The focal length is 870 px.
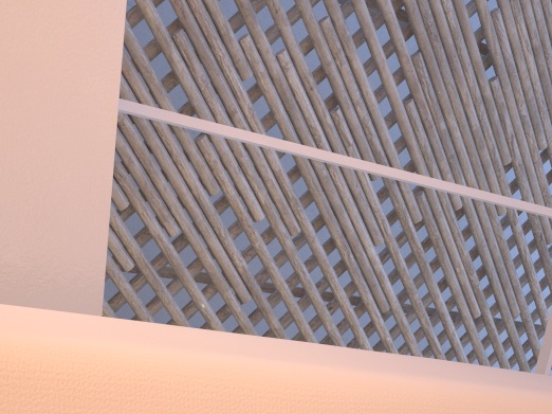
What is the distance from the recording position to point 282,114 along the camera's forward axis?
2.68 meters

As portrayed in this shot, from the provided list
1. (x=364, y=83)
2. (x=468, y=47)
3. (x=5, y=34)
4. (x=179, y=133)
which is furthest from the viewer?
(x=468, y=47)

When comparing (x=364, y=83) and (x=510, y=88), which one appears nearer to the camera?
(x=364, y=83)

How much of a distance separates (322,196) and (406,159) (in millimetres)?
1737

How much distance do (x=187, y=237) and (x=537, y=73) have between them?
1339 millimetres

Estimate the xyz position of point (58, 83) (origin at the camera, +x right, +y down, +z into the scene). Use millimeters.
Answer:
(-147, -75, 692)

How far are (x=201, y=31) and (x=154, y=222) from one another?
457 millimetres

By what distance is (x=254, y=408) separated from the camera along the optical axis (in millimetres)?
349

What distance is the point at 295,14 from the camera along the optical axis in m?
2.77

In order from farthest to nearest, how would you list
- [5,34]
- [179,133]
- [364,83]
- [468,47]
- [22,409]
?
[468,47], [364,83], [179,133], [5,34], [22,409]

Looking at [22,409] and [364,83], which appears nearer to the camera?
[22,409]

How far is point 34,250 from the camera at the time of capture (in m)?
0.68

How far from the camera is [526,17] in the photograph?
3169 millimetres

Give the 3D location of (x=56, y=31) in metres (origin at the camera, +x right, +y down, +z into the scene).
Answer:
(-0.15, -0.10, 0.69)

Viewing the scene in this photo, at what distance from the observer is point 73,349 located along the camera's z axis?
1.07ft

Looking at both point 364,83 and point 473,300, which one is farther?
point 473,300

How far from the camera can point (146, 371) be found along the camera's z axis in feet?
1.10

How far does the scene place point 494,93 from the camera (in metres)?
3.12

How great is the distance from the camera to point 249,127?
8.65 ft

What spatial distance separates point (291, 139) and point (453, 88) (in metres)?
0.60

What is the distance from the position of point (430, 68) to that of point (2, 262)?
7.94 feet

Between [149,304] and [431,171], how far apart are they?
3.30 feet

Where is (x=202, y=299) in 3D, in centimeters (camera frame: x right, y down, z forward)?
(-20, 23, 257)
